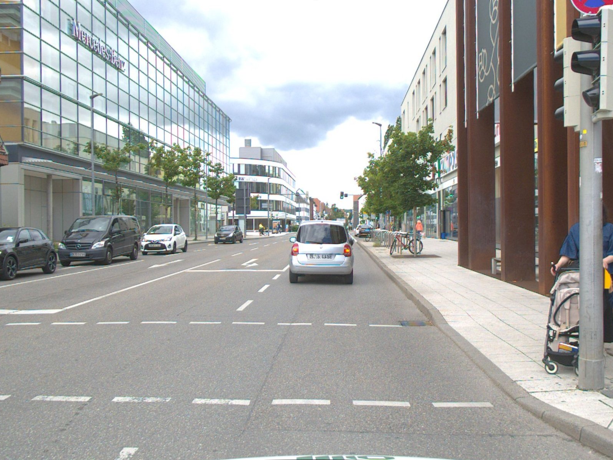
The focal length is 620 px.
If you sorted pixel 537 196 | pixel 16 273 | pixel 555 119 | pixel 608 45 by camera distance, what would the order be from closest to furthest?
pixel 608 45 < pixel 555 119 < pixel 537 196 < pixel 16 273

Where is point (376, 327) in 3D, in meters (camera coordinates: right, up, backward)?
(1.01, -1.36, -9.00)

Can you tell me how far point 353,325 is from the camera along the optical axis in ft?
30.4

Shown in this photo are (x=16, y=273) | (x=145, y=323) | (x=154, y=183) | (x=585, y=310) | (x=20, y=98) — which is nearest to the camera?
(x=585, y=310)

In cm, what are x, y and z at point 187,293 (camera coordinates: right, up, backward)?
(-253, -129, -1317)

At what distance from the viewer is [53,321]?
9806 mm

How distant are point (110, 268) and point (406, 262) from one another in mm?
9926

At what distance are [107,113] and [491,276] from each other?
115ft

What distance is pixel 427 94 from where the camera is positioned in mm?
56226

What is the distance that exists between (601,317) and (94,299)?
31.7ft

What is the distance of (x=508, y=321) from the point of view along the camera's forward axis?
919 centimetres

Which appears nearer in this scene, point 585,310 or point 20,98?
point 585,310

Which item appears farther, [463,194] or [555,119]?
[463,194]

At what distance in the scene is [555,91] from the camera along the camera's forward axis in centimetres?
1226

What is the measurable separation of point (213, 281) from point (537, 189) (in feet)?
26.9

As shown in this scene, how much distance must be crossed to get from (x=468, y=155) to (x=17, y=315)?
14599 mm

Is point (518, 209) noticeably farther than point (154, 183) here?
No

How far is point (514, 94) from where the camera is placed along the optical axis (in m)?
15.1

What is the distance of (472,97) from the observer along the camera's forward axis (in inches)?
733

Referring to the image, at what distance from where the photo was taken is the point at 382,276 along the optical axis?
17468mm

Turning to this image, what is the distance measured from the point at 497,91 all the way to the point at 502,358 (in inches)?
457

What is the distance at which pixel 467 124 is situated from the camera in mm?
20089

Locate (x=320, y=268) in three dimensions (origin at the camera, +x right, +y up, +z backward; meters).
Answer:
(0.35, -0.89, -15.06)
